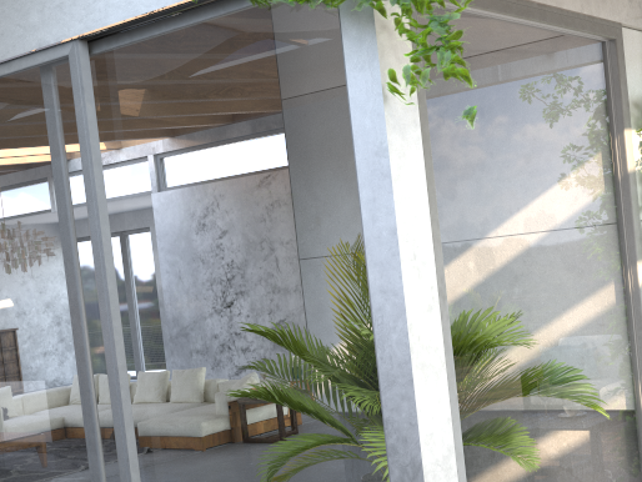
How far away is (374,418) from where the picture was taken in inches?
161

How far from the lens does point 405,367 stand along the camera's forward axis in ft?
12.7

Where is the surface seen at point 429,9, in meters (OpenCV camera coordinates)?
(0.36, -0.76, 3.69)

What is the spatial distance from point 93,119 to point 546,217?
6.59ft

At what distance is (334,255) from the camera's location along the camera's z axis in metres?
4.18

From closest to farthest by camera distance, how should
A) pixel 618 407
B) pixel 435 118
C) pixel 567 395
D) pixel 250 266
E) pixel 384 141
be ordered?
pixel 384 141 < pixel 435 118 < pixel 250 266 < pixel 567 395 < pixel 618 407

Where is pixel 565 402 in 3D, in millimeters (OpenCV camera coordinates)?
(1068, 707, 4752)

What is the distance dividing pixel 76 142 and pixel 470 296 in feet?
6.24

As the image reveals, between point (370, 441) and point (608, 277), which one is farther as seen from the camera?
point (608, 277)

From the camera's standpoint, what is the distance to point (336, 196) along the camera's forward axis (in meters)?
4.15

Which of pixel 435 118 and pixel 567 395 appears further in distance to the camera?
pixel 567 395

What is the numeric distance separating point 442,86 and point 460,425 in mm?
1289

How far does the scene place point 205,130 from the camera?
4588 millimetres

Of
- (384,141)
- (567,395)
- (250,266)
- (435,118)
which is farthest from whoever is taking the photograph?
(567,395)

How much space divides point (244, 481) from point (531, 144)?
1870 mm

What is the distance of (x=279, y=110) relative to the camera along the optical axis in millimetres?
4321

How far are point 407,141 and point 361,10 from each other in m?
0.48

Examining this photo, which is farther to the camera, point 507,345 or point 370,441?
point 507,345

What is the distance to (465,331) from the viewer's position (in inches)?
166

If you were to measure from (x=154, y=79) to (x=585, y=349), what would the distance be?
7.29ft

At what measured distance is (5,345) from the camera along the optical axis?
544 cm

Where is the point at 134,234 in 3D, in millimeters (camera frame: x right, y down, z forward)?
(-805, -26, 4911)

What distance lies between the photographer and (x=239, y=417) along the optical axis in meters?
4.56
